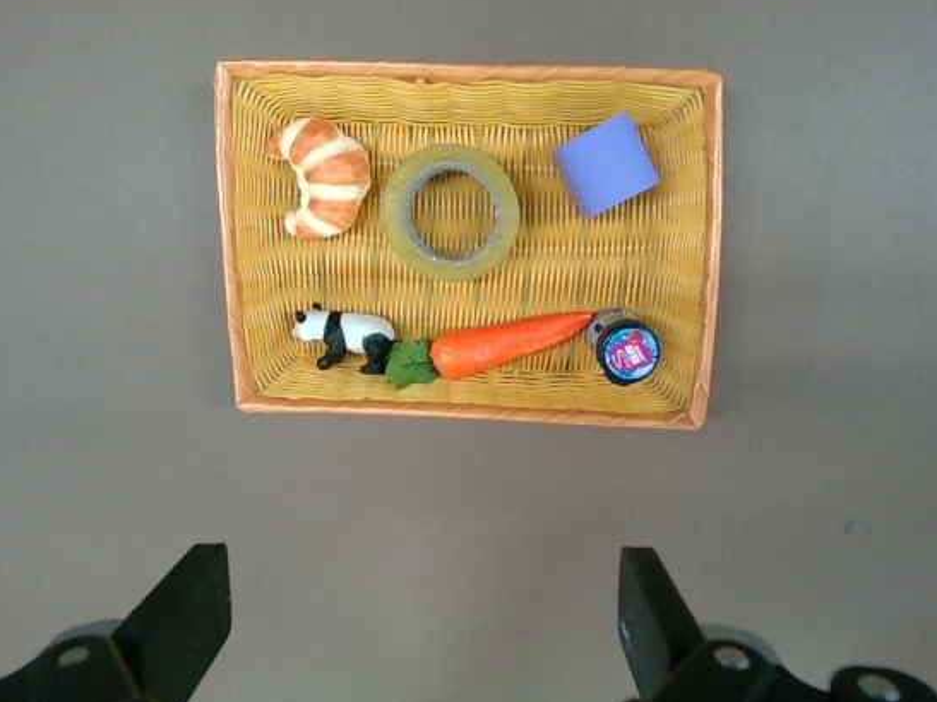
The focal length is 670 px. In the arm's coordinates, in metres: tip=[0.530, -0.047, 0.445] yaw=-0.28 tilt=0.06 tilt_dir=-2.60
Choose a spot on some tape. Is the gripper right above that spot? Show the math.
Tape: pixel (439, 158)
Spot straight below the gripper: (476, 343)
Error right in the picture ≈ -0.026 m
Error up in the picture ≈ 0.154 m
Picture right, in the arm's axes = (cos(yaw), sin(yaw)) = (cos(-0.28), sin(-0.28)) = (0.961, -0.276)
Picture up, in the arm's axes = (-sin(yaw), cos(yaw)) = (0.276, 0.961)
Move = error right · picture right + error up · picture up = -0.026 · (0.961, -0.276) + 0.154 · (0.276, 0.961) = (0.018, 0.155) m
New position = tip + move = (0.530, -0.047) + (0.018, 0.155) = (0.548, 0.108) m
Distance to move = √(0.018² + 0.155²) = 0.156 m
Lined up (within 0.02 m)? 0.156 ≥ 0.02, so no
